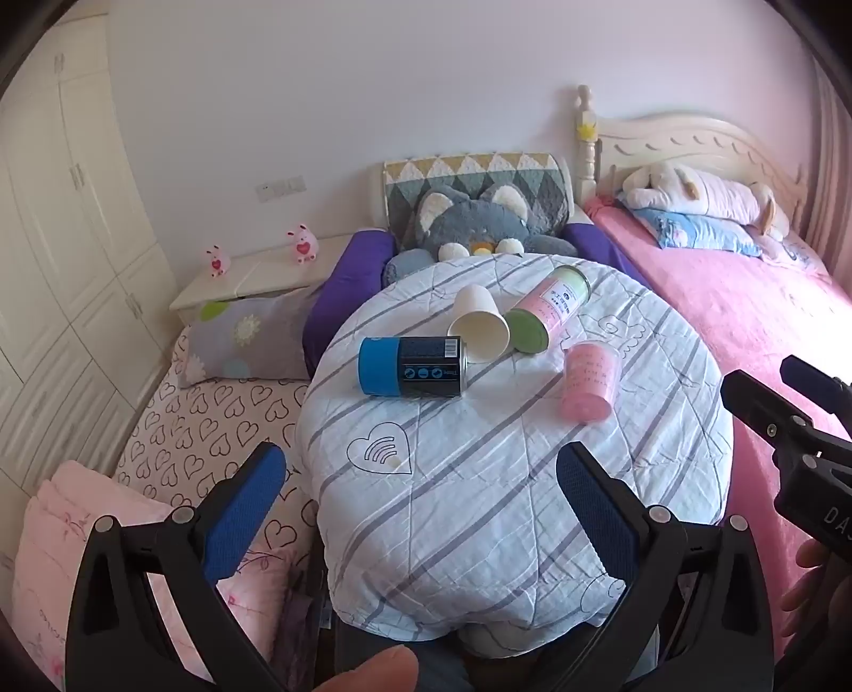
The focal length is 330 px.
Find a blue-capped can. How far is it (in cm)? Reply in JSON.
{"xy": [394, 366], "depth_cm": 34.0}
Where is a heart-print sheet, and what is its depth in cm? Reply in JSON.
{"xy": [193, 436], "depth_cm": 91.6}
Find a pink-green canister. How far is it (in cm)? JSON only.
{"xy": [557, 298], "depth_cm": 37.4}
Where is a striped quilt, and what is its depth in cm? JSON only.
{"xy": [463, 534], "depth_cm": 24.9}
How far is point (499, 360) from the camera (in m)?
0.398
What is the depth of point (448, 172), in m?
1.070
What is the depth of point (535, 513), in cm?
25.1
